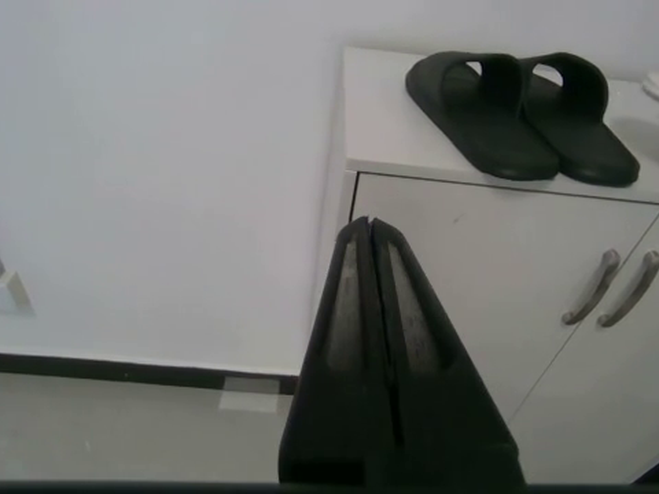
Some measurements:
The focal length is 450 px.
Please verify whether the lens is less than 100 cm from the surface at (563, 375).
yes

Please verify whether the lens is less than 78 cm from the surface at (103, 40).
yes

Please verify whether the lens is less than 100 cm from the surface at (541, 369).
yes

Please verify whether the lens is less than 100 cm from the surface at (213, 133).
yes

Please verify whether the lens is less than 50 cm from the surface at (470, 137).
yes

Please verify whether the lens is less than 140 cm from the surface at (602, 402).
yes

